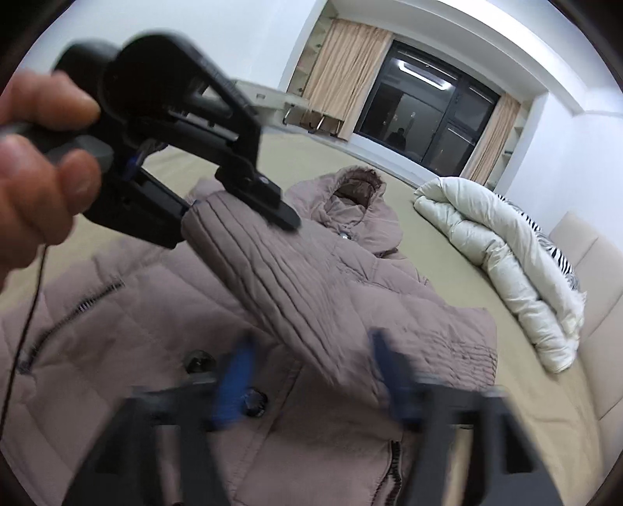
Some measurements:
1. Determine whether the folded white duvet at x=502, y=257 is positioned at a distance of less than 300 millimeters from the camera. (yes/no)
no
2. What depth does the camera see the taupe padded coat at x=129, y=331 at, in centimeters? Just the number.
14.7
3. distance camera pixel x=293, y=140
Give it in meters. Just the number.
1.141
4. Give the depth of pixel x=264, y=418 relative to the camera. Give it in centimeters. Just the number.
14.5
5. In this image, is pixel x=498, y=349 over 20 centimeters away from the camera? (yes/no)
yes
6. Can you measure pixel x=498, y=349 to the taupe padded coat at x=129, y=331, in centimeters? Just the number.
55.7
